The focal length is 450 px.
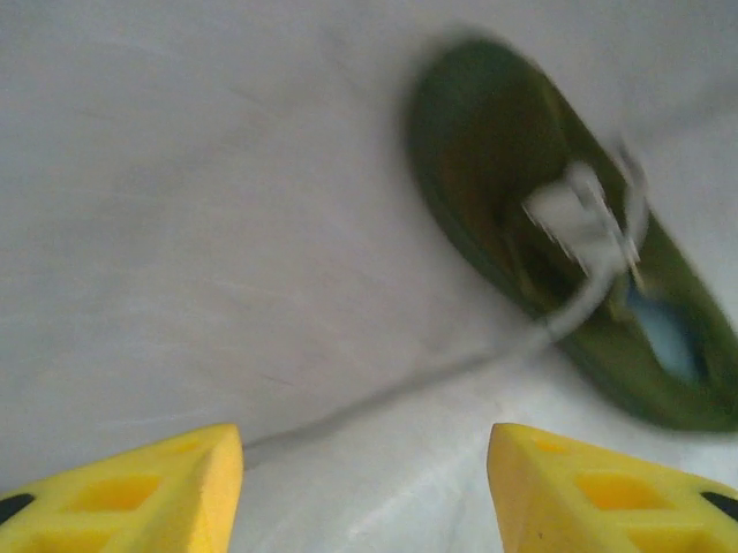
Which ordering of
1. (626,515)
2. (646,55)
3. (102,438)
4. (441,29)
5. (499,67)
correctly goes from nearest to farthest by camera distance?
(626,515)
(102,438)
(499,67)
(441,29)
(646,55)

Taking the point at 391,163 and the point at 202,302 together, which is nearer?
the point at 202,302

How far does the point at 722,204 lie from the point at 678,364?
13.8 cm

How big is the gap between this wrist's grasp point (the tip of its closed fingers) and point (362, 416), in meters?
0.156

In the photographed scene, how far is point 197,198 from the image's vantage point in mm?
236

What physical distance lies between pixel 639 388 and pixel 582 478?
0.669ft

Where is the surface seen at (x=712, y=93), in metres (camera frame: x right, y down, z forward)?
(0.248, -0.131, 0.318)

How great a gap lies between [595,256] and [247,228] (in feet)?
0.569

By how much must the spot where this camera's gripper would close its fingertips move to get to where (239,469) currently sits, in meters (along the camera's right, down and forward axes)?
(-0.026, 0.005, 0.001)

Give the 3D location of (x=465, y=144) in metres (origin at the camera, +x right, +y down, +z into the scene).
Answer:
(0.053, -0.069, 0.232)

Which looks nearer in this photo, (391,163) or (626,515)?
(626,515)

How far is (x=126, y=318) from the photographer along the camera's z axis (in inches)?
8.78

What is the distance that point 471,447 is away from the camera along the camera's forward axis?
0.838 ft

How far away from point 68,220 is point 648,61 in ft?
1.226

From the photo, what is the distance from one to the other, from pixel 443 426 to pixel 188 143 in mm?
207

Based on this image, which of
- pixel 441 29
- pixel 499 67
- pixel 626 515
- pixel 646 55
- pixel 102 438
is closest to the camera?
pixel 626 515

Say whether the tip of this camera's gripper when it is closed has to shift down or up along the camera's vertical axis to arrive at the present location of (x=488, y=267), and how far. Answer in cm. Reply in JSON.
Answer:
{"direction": "up", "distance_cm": 4.1}

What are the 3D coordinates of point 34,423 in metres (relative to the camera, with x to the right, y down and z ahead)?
(-0.154, 0.068, 0.210)

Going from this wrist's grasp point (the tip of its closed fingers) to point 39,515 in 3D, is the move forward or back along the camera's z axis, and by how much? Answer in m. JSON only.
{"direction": "back", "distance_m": 0.033}

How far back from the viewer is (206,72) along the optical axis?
0.797 ft

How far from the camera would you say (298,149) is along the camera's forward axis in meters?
0.250

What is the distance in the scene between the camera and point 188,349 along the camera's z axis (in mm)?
228

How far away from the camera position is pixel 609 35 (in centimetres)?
30.4

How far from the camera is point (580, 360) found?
24.7cm

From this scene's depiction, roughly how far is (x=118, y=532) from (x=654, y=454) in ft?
1.050

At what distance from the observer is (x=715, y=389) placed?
0.241 m

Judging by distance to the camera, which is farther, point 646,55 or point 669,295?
point 646,55
